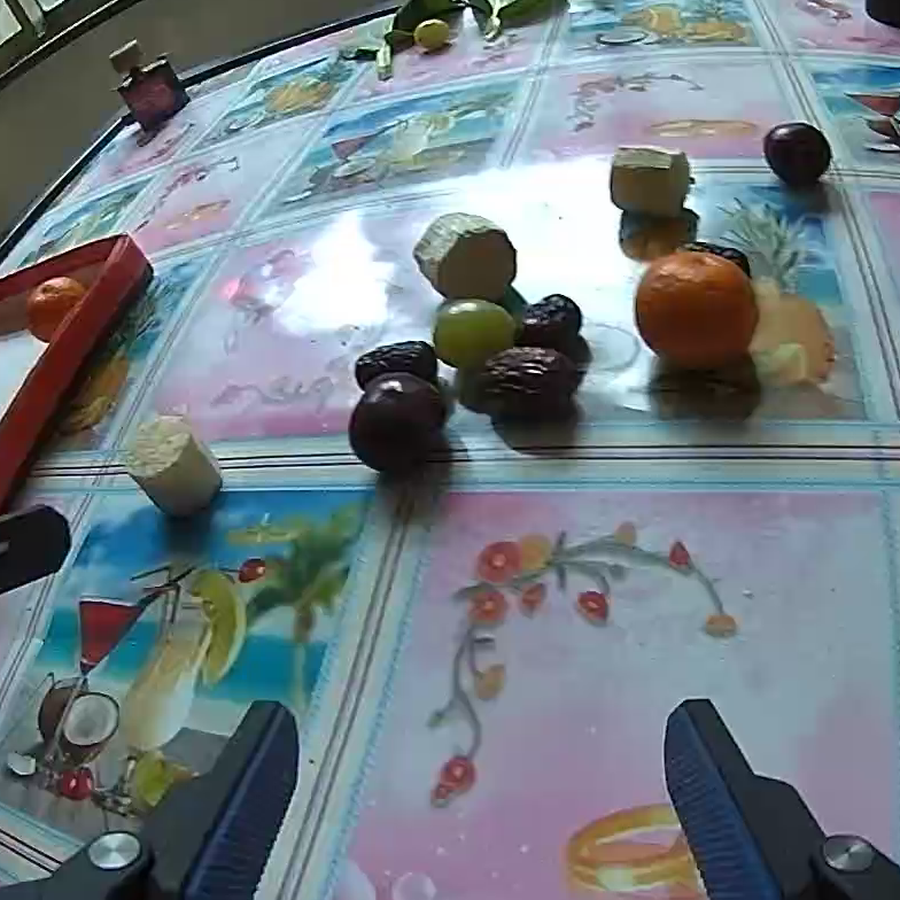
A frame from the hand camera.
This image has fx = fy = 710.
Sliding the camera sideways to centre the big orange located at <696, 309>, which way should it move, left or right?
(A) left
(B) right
(B) right

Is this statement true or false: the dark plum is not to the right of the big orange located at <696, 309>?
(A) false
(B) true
(B) true

